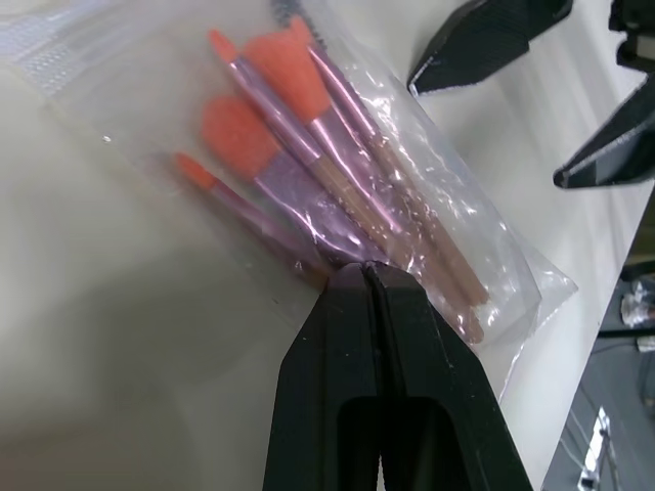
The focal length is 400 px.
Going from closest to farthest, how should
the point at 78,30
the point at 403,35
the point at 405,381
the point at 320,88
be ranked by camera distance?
the point at 405,381 < the point at 78,30 < the point at 320,88 < the point at 403,35

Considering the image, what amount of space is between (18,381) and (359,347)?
57 mm

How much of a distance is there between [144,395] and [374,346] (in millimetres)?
46

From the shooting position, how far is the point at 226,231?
0.089 meters

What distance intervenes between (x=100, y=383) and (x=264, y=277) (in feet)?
0.124

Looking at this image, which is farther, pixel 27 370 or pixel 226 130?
pixel 226 130

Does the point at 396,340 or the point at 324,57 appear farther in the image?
the point at 324,57

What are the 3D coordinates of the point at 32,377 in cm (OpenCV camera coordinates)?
(-5.0, 2.3, 6.7)

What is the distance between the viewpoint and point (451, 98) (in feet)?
0.532

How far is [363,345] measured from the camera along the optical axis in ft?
0.206

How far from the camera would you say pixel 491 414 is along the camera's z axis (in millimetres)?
57

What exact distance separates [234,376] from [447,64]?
12.8 centimetres

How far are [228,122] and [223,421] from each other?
2.58 inches

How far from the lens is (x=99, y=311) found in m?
0.075

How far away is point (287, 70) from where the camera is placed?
0.327 ft

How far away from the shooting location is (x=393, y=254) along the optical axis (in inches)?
4.38

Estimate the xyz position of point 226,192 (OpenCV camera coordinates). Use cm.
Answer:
(-2.3, -1.1, 9.0)

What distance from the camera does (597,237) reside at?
0.247 m

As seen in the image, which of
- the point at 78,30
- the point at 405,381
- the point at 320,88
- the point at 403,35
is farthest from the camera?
the point at 403,35

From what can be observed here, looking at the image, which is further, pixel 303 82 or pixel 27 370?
pixel 303 82

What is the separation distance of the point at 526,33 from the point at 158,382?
0.167 metres

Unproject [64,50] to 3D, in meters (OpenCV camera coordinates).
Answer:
(-0.052, -0.038, 0.079)

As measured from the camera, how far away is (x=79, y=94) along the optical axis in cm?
7.9
